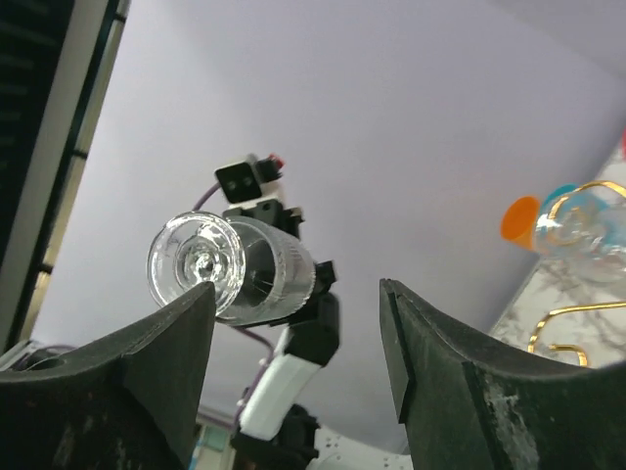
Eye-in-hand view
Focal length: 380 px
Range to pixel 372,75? 720 mm
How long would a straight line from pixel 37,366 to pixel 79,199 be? 841 mm
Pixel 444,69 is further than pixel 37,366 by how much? 647 mm
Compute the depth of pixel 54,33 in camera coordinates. 2168 mm
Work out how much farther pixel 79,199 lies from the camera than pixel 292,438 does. 208 mm
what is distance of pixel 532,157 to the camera 770 mm
